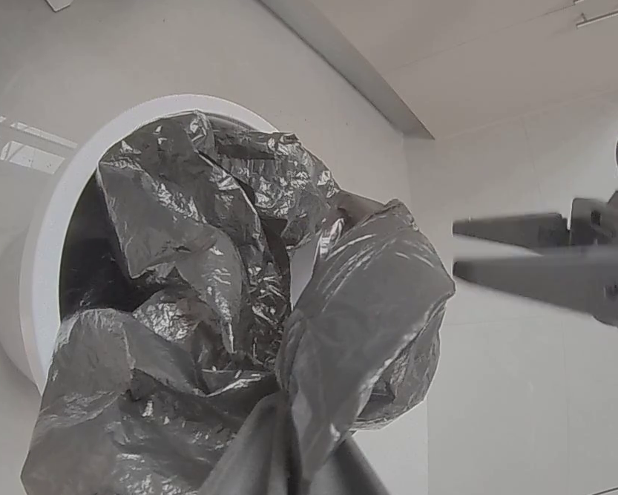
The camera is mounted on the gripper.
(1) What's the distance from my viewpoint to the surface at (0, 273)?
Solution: 29.2 centimeters
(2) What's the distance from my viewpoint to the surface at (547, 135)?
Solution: 98.9 centimeters
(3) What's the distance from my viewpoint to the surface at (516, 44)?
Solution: 73.6 centimeters
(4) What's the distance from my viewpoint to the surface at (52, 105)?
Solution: 34.7 centimeters
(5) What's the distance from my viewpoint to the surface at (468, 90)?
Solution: 92.5 centimeters
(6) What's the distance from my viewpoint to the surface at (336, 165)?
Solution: 85.3 centimeters
